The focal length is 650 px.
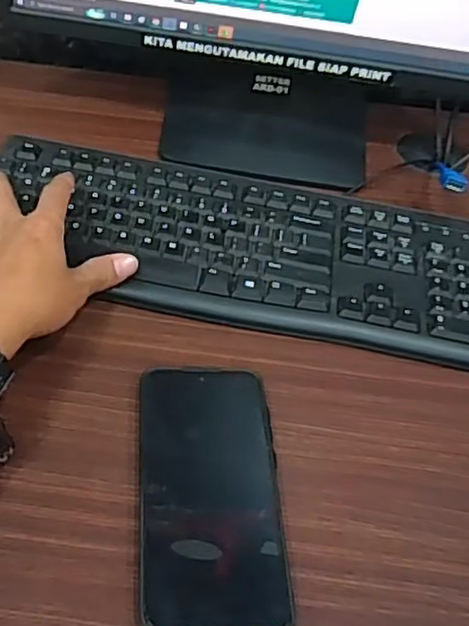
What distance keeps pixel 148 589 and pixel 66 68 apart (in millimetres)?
568

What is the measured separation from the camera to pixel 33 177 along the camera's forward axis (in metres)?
0.516

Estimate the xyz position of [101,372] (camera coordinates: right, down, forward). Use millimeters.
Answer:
(-93, 40, 432)

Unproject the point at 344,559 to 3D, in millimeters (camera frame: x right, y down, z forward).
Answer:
(59, 139, 384)

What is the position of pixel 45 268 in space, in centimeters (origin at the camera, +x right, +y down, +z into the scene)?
(-12.0, -2.8, 39.1)

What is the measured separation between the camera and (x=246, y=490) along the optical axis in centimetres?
38.3

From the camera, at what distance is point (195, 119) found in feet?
2.060

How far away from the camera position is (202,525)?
0.366 metres

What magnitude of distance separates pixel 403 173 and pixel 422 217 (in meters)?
0.083

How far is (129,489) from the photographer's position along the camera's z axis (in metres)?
0.382

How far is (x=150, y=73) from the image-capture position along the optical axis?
2.360 feet

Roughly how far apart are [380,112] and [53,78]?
341mm

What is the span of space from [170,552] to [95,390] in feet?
0.393

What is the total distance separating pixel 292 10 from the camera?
0.544 metres

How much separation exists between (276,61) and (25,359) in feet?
1.114

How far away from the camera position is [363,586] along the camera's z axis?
37.5 cm

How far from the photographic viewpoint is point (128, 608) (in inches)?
13.44
